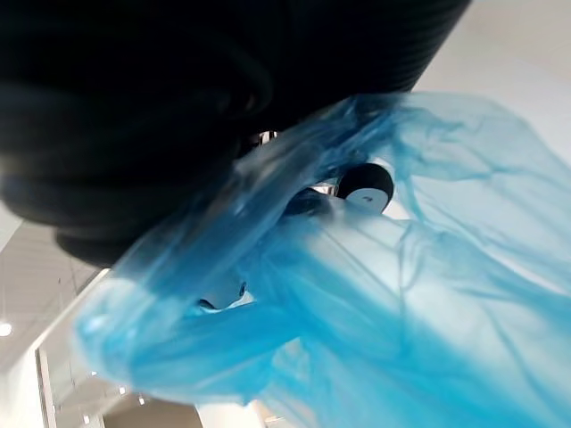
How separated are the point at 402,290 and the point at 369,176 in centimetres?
4.9

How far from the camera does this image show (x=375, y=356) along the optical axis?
0.097 meters

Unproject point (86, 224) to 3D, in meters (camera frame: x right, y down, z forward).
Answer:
(-0.067, -0.001, 0.095)

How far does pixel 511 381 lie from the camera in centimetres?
11.1

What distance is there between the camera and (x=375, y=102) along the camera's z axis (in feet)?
0.229

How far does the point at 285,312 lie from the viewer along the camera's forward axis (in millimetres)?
85

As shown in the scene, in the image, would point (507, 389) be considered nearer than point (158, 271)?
No

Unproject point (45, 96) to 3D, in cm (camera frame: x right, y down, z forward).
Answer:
(-6.0, -3.4, 6.9)

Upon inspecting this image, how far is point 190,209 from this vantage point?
64 millimetres

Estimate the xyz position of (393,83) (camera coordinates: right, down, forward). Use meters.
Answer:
(0.029, -0.035, 0.066)

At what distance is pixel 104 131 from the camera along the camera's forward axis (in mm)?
80

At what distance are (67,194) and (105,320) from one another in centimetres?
5.2

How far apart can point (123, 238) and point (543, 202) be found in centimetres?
24.4

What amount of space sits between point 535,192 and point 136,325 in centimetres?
24.7

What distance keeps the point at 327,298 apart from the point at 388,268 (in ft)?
0.101

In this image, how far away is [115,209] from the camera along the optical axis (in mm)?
98

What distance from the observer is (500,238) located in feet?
0.549

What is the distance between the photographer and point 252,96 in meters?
0.072

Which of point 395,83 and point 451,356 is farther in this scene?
point 451,356

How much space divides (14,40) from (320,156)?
0.063m
